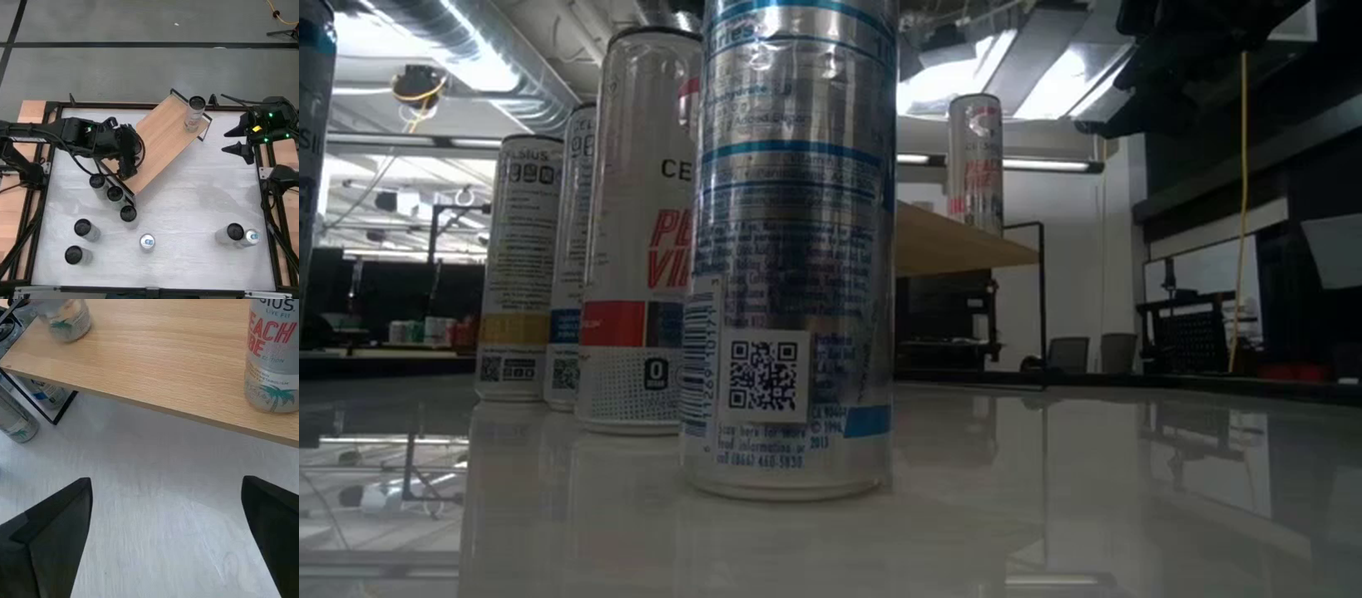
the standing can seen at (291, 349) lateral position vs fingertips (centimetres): right 8
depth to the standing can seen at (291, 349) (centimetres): 16
